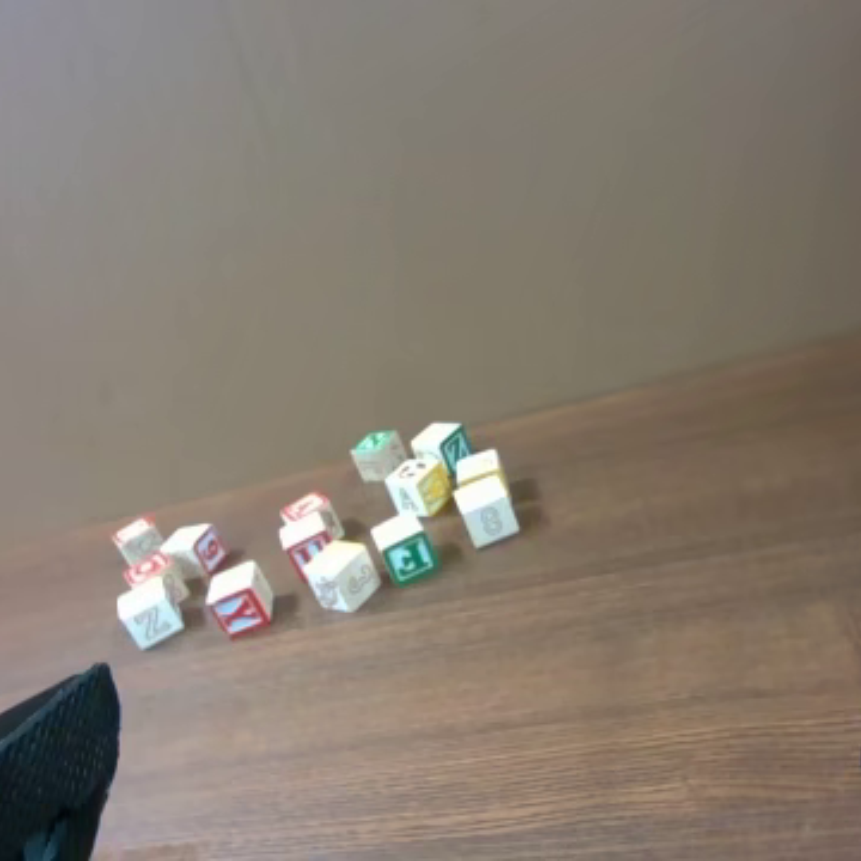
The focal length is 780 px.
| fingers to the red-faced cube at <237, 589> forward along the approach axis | 12.6 inches |
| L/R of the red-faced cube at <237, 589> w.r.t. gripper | left |
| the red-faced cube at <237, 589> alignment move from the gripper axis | 6.3 inches left, 8.6 inches down |
